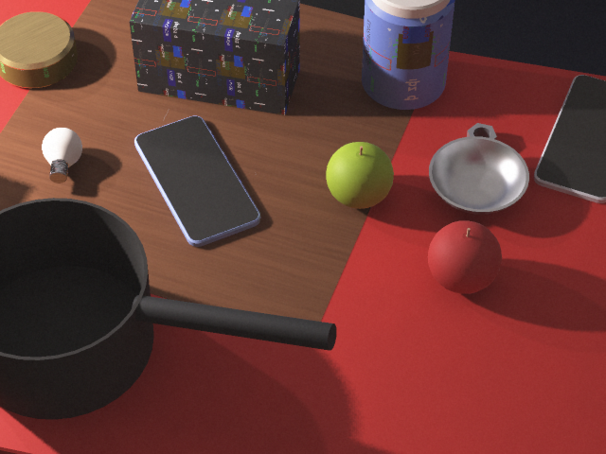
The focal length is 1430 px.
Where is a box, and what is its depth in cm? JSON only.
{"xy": [219, 51], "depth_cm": 139.5}
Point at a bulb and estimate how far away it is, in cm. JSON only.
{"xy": [62, 152], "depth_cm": 137.3}
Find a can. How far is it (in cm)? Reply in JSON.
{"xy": [36, 49], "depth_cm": 145.5}
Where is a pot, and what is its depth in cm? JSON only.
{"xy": [85, 296], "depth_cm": 129.9}
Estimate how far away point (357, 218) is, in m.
1.36
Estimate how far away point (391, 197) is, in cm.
137.8
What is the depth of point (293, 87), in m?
1.46
